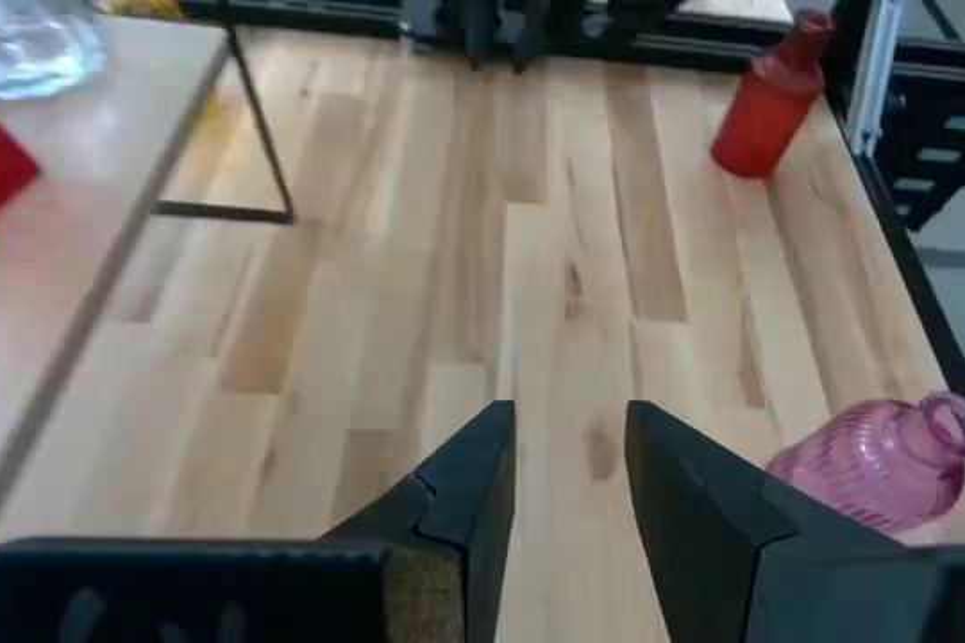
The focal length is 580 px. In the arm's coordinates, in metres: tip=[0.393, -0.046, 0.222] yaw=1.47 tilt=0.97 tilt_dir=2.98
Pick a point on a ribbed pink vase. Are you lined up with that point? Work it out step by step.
Ribbed pink vase: at (876, 465)
Where the gripper would land if it went straight down: (509, 623)
Gap right in the picture ≈ 0.161 m
Gap up in the picture ≈ 0.052 m
Picture right, in the arm's axes = (cos(yaw), sin(yaw)) = (cos(1.47), sin(1.47)) = (0.101, 0.995)
Picture up, in the arm's axes = (-sin(yaw), cos(yaw)) = (-0.995, 0.101)
Move = gap right * picture right + gap up * picture up = 0.161 * (0.101, 0.995) + 0.052 * (-0.995, 0.101) = (-0.035, 0.165) m
Goal = tip + move = (0.393, -0.046) + (-0.035, 0.165) = (0.358, 0.119) m
Distance to move = sqrt((-0.035)^2 + 0.165^2) = 0.169 m
Lined up (within 0.02 m)? 0.169 >= 0.02, so no
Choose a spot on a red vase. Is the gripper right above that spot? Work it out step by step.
Red vase: at (781, 83)
Where the gripper would land if it went straight down: (509, 623)
Gap right in the picture ≈ 0.195 m
Gap up in the picture ≈ 0.355 m
Picture right, in the arm's axes = (cos(yaw), sin(yaw)) = (cos(1.47), sin(1.47)) = (0.101, 0.995)
Picture up, in the arm's axes = (-sin(yaw), cos(yaw)) = (-0.995, 0.101)
Move = gap right * picture right + gap up * picture up = 0.195 * (0.101, 0.995) + 0.355 * (-0.995, 0.101) = (-0.334, 0.230) m
Goal = tip + move = (0.393, -0.046) + (-0.334, 0.230) = (0.059, 0.184) m
Distance to move = sqrt((-0.334)^2 + 0.230^2) = 0.406 m
Lined up (within 0.02 m)? 0.406 >= 0.02, so no
